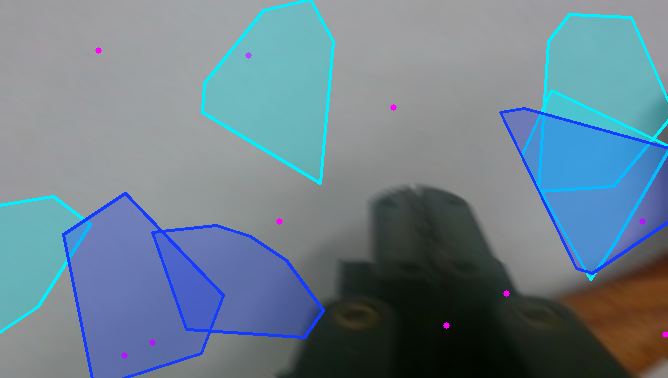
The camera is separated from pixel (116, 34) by 6.7 in.
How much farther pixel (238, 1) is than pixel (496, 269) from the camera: 3.5 in.
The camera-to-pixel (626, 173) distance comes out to 4.7 in.
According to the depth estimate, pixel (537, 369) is 2.3 in from the camera.
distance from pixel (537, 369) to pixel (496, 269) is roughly 0.8 in
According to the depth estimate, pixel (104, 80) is 6.4 in from the camera.
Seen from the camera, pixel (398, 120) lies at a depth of 5.4 in.
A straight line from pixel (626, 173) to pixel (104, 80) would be 5.8 in long.
